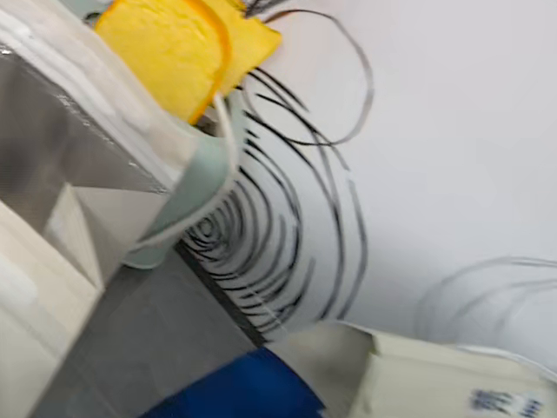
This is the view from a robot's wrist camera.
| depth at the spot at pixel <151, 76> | 44.8cm. |
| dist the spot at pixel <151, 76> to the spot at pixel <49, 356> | 29.2cm. |
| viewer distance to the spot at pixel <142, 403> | 49.9cm. |
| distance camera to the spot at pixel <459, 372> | 32.3cm. |
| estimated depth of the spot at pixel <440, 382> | 31.5cm. |
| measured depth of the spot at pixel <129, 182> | 24.8cm. |
